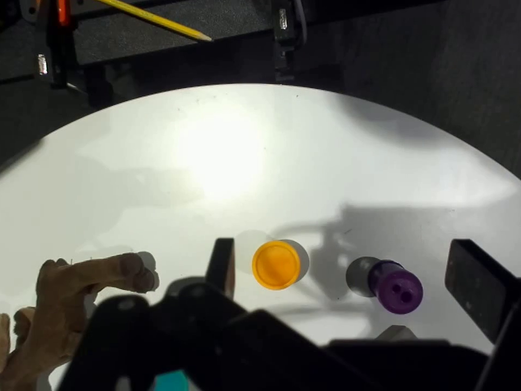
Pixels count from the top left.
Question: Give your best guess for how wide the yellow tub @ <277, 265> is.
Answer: Approximately 49 mm

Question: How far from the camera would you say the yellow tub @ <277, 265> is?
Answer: Approximately 405 mm

